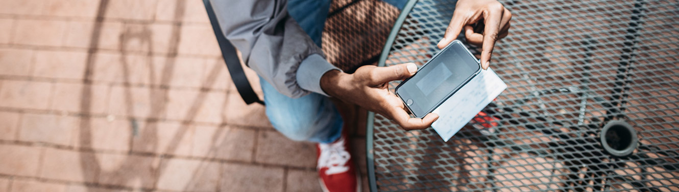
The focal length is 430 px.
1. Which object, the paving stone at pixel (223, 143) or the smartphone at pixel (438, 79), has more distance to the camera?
The paving stone
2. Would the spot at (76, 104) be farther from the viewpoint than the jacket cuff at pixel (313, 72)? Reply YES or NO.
YES
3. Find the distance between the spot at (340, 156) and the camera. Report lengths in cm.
129.0 cm
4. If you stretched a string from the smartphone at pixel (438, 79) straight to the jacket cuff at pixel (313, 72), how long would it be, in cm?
24.5 cm
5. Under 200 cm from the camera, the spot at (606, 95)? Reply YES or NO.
YES
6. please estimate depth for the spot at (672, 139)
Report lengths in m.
0.727 m
